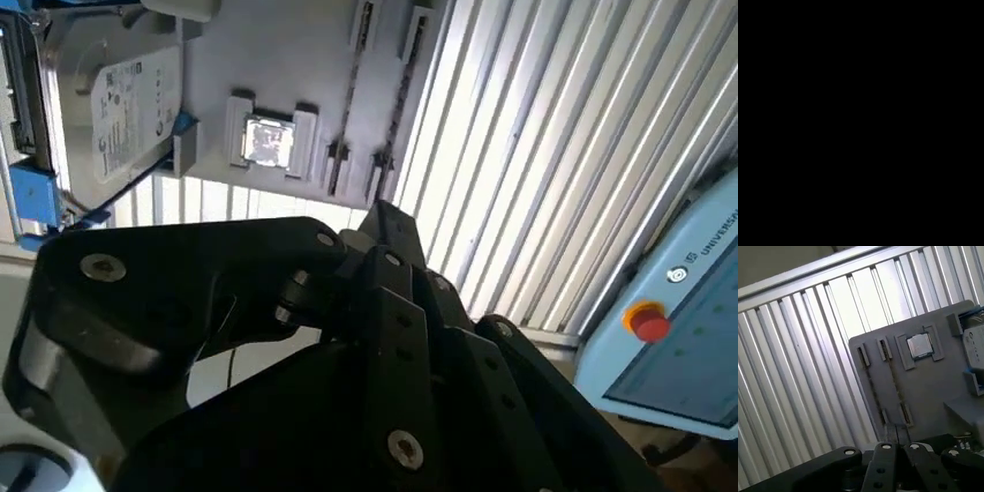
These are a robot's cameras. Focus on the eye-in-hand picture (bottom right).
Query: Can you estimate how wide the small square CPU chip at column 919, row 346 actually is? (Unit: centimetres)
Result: roughly 3.3 cm
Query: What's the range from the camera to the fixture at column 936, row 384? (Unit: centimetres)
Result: That's 36.5 cm.
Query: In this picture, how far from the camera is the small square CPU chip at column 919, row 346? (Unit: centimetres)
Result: Approximately 34.8 cm.
